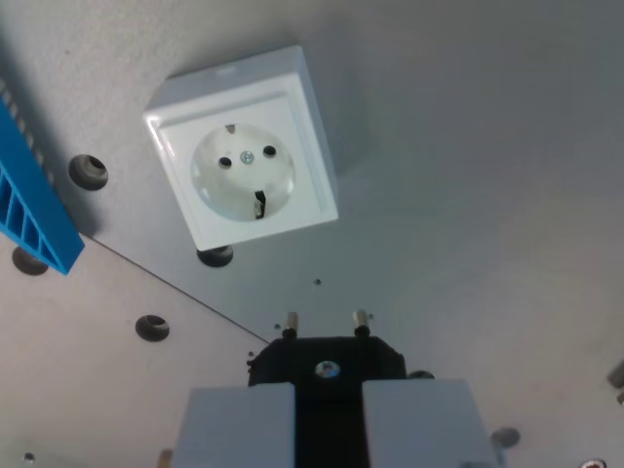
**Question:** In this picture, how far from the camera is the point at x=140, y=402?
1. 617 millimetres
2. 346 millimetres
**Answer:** 2

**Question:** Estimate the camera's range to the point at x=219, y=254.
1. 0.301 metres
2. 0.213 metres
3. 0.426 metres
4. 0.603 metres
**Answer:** 1

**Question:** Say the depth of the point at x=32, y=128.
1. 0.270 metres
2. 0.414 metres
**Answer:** 1

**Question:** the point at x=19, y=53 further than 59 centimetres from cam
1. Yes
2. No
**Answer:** 2

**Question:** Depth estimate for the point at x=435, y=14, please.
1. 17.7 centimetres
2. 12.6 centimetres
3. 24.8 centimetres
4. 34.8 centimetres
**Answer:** 3

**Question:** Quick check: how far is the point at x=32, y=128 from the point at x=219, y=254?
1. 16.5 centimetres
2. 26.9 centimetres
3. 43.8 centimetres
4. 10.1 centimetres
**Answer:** 4

